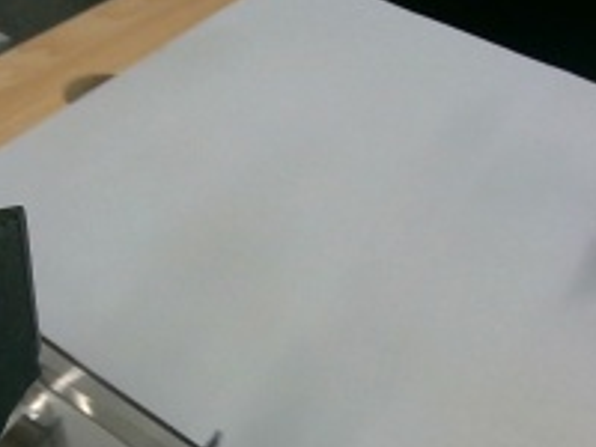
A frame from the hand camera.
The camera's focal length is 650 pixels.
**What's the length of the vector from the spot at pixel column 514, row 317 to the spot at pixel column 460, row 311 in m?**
0.030

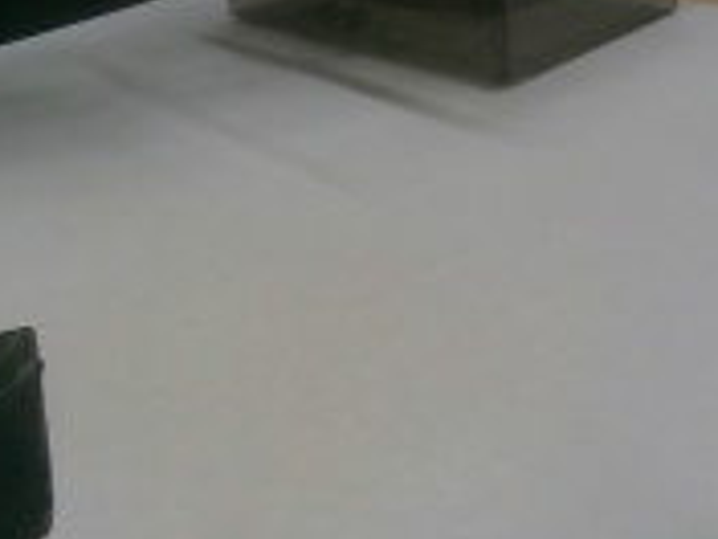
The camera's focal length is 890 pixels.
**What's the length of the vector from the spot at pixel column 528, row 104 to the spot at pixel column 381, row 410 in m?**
0.208

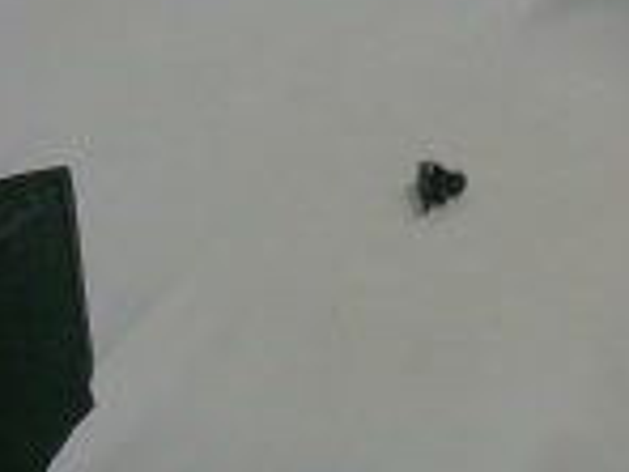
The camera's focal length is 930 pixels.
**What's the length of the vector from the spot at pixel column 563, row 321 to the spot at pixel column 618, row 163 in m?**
0.076

